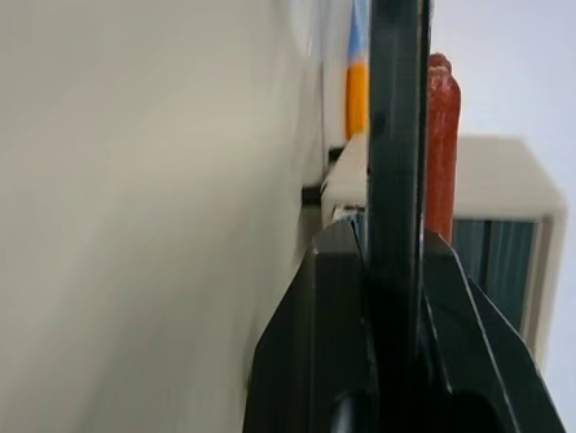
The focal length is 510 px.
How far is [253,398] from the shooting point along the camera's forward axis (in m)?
0.06

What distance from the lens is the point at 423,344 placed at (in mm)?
62

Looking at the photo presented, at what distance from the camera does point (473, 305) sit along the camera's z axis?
0.07 meters

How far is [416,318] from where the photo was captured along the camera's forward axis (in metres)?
0.06

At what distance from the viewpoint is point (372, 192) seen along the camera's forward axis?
0.06 meters

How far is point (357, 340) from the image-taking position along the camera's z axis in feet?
0.20

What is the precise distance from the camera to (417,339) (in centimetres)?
6.1

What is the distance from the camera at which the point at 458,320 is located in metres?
0.06

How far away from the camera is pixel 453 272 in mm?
71
